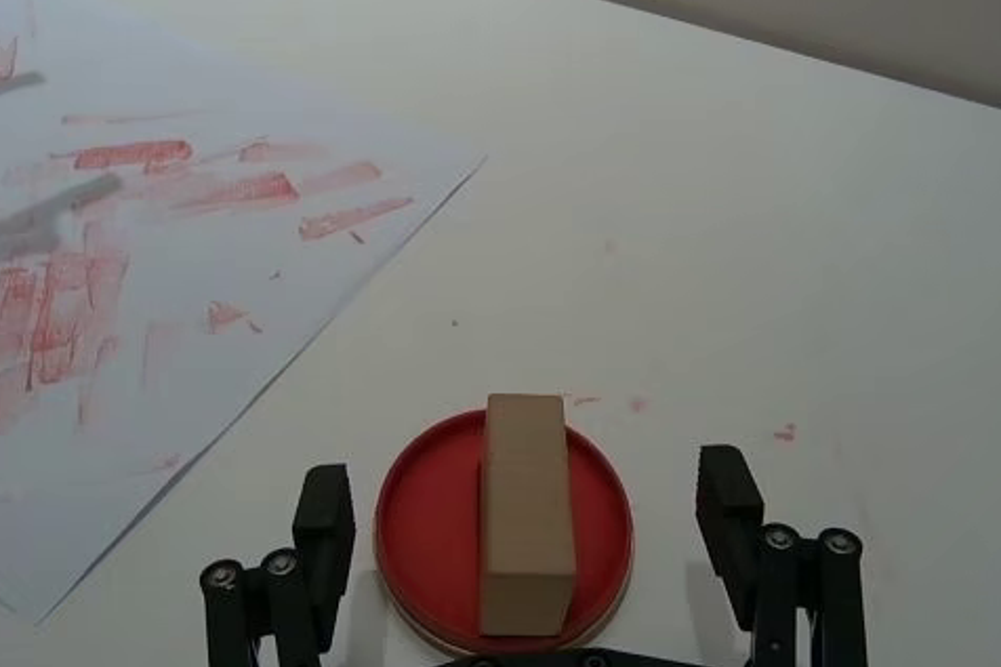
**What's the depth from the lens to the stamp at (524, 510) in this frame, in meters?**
Depth: 0.180m.

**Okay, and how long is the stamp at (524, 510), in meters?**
About 0.055m.

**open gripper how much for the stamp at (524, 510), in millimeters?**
20mm or so.

